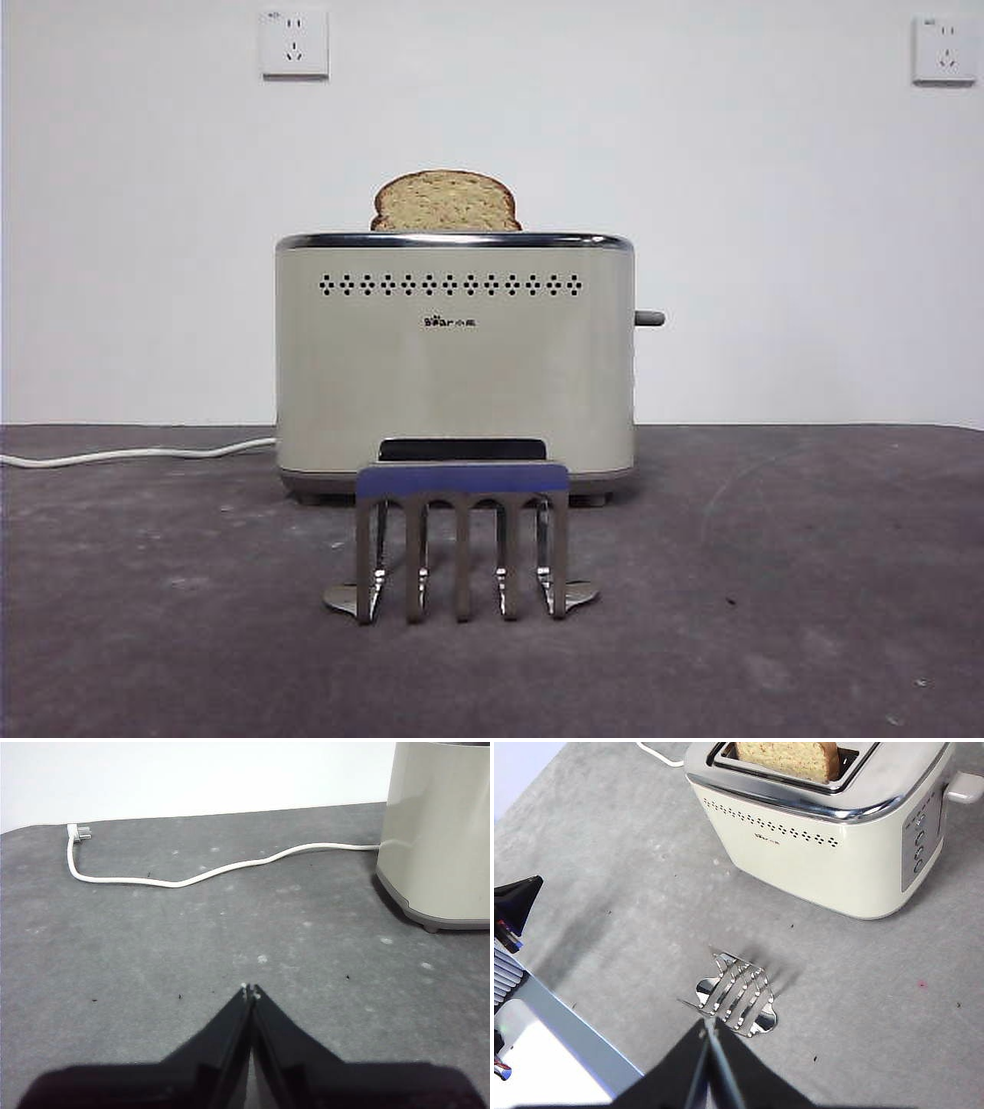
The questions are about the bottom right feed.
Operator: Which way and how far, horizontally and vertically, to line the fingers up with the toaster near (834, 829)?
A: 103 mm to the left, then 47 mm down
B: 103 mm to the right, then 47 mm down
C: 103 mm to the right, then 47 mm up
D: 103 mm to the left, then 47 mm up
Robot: C
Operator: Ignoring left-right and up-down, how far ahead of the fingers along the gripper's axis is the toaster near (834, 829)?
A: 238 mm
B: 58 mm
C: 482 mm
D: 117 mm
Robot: A
